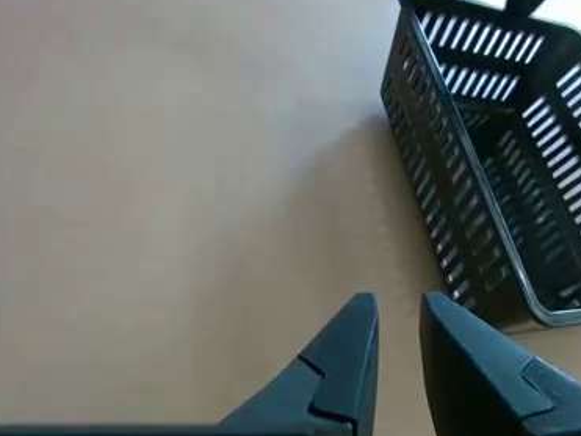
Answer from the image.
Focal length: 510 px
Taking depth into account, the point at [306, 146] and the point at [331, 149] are 0.012 meters apart.
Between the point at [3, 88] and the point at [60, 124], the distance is 0.024 meters.
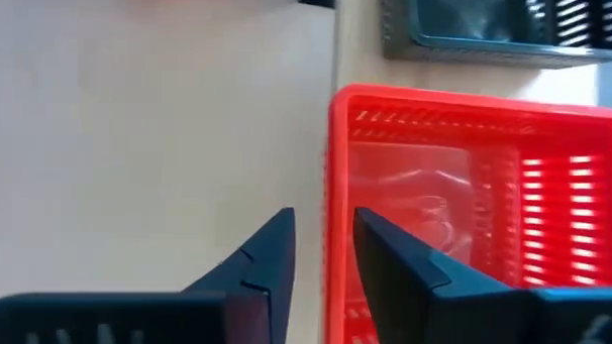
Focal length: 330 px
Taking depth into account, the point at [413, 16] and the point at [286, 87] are 0.190 meters apart.
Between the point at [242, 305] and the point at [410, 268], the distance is 0.042 meters.
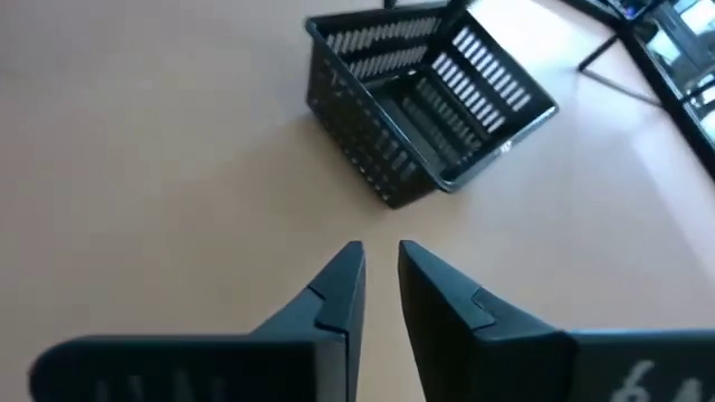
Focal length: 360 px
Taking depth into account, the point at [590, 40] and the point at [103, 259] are 0.651 meters apart.
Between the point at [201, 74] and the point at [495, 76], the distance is 0.199 meters.
